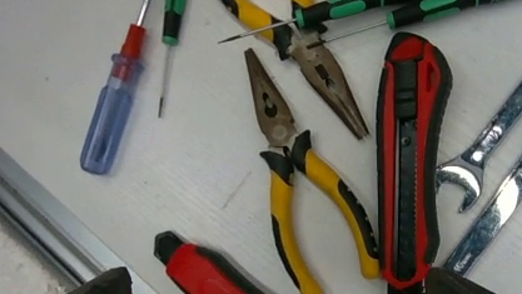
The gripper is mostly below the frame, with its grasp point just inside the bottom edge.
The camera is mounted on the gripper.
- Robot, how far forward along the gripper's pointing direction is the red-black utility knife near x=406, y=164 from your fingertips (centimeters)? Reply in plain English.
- The forward offset of the red-black utility knife near x=406, y=164 from the gripper's fingertips along the approach axis is 11.7 centimeters.
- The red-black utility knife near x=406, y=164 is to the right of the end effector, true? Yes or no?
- yes
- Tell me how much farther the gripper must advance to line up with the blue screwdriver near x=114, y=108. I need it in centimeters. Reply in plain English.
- The gripper's remaining advance to be level with the blue screwdriver near x=114, y=108 is 18.4 centimeters.
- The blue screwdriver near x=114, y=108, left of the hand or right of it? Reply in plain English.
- To line up with the blue screwdriver near x=114, y=108, the gripper must shift left.
